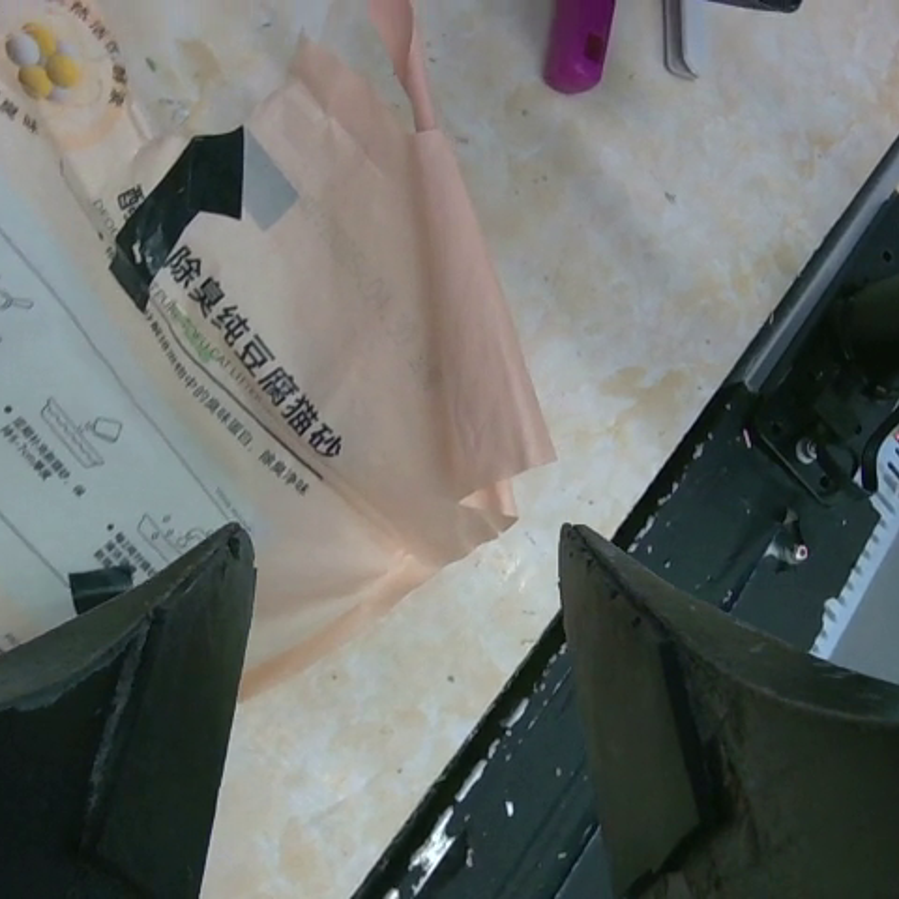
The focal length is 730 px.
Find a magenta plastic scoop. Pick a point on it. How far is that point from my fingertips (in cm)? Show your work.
Where the fingertips would meet: at (407, 545), depth ~ 14.9 cm
Magenta plastic scoop: at (577, 42), depth ~ 34.1 cm
Ahead = object depth - fingertip depth = 34.1 - 14.9 = 19.2 cm
Right of the fingertips ~ 8.1 cm
Down from the fingertips ~ -21.1 cm
Total distance = sqrt(ahead**2 + right**2 + down**2) = sqrt(19.2**2 + 8.1**2 + (-21.1)**2) = 29.7 cm
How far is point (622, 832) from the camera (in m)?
0.11
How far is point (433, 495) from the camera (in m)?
0.23
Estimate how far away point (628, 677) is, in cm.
10.2
